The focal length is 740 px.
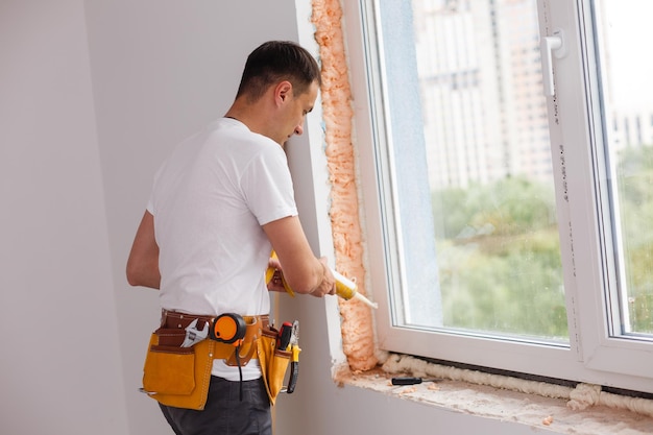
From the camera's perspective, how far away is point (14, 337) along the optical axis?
3086mm

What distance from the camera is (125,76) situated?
2.89 metres

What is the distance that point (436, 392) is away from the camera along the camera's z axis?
1889mm

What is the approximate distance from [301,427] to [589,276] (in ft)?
3.45

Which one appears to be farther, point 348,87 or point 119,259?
point 119,259

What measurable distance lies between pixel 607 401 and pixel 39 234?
2.36 m

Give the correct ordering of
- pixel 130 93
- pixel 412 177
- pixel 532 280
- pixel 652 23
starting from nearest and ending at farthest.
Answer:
pixel 652 23, pixel 532 280, pixel 412 177, pixel 130 93

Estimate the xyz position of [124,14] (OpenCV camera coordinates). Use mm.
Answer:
(-780, -786, 2859)

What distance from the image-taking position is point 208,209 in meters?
1.66

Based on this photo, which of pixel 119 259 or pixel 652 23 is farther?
pixel 119 259

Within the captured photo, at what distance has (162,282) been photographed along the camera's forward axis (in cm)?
178

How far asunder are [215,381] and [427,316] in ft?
2.29

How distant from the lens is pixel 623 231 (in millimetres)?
1562

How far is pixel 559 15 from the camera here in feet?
5.21

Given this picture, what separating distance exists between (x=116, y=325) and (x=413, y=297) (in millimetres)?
1536

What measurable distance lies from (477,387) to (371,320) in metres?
0.41

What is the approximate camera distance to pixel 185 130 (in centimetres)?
257

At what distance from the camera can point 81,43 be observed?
313cm

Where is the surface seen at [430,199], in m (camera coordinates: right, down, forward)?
(0.29, -0.05, 2.03)

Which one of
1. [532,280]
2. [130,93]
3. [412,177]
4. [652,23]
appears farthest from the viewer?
[130,93]

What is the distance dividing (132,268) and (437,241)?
827 millimetres

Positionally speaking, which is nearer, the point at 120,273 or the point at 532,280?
the point at 532,280

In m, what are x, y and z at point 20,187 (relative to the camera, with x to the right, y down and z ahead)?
(-1.28, -0.13, 3.08)
